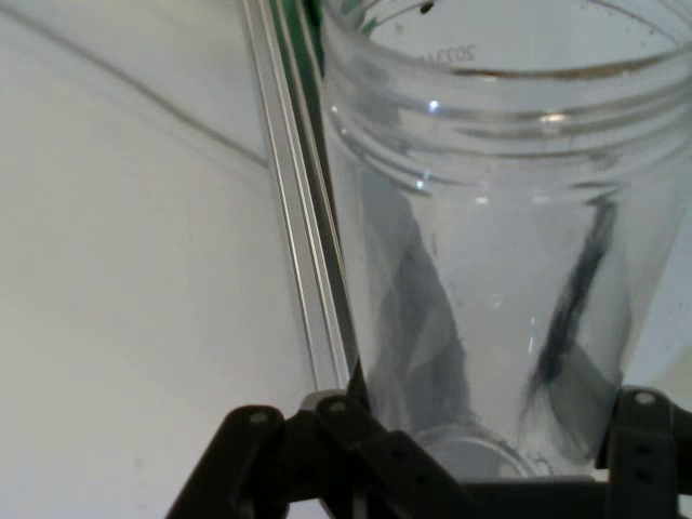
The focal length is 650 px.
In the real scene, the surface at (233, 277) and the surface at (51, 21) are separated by 0.324 meters, point to point.
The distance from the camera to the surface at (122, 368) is 0.523 meters.
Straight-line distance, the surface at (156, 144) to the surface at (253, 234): 0.132 meters.
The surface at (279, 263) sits 0.654 meters from the camera.
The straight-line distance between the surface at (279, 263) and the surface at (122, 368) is 0.190 meters.
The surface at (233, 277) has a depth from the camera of 0.623 meters.
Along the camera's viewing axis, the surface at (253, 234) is 0.664 meters out.
